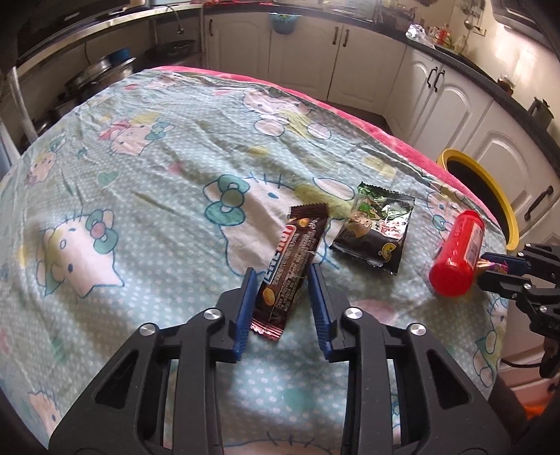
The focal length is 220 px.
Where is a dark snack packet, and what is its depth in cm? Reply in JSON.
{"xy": [284, 275], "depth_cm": 11.8}
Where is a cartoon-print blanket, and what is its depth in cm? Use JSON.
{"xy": [140, 209], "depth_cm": 14.1}
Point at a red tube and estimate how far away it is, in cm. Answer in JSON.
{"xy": [452, 272], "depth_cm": 10.3}
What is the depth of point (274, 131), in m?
0.206
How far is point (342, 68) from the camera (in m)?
1.057
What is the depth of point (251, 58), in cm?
106.7
